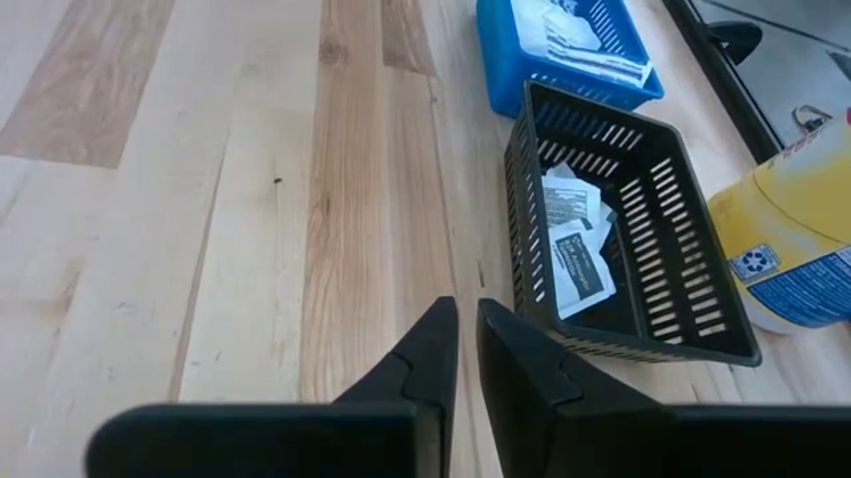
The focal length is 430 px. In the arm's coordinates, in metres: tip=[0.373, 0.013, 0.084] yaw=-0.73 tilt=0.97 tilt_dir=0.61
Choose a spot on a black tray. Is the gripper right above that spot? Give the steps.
Black tray: at (625, 252)
Going straight down, the gripper lands at: (383, 397)
Offset right in the picture ≈ 0.150 m
Offset up in the picture ≈ 0.098 m
Picture right, in the arm's axes = (cos(yaw), sin(yaw)) = (cos(-0.73), sin(-0.73)) = (0.745, -0.667)
Picture up, in the arm's axes = (-sin(yaw), cos(yaw)) = (0.667, 0.745)
Move = offset right * picture right + offset up * picture up = 0.150 * (0.745, -0.667) + 0.098 * (0.667, 0.745) = (0.177, -0.027) m
Goal = tip + move = (0.373, 0.013) + (0.177, -0.027) = (0.550, -0.014) m
Length of the move = sqrt(0.177^2 + (-0.027)^2) = 0.179 m
Lined up (within 0.02 m)? 0.179 >= 0.02, so no
